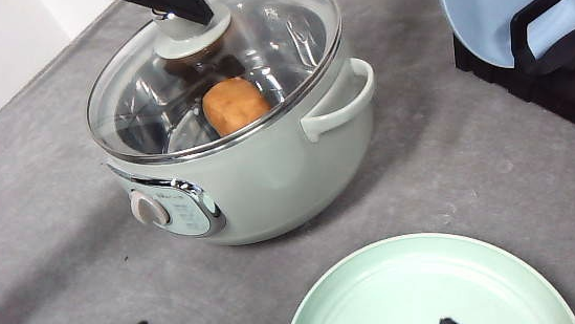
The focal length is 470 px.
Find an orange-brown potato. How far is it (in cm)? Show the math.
Location: (235, 103)
Edge pixels: (209, 121), (255, 88)
Apparent size = sqrt((255 - 209)^2 + (121 - 88)^2) = 57 px
True size: about 5.4 cm
Depth = focal length * true size / apparent size = 470 * 5.4 / 57 = 44.5 cm
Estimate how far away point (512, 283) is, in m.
0.340
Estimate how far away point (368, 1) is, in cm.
63.4
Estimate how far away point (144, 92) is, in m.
0.480
